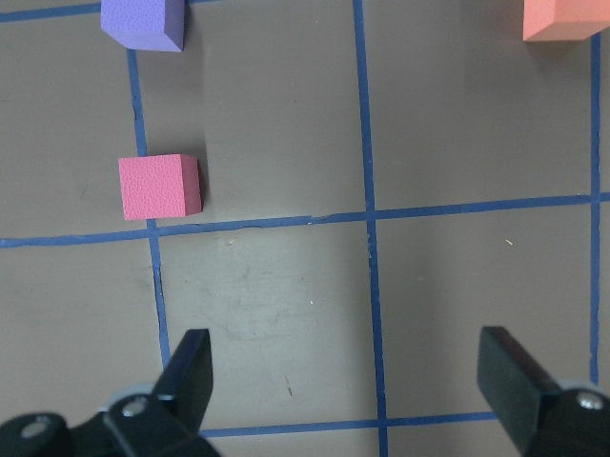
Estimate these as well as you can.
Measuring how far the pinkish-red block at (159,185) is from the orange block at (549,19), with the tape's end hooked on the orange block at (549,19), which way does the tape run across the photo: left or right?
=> Left.
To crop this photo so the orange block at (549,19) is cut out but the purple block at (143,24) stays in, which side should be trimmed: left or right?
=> Right.
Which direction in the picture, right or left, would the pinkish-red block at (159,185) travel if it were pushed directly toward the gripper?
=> Right.
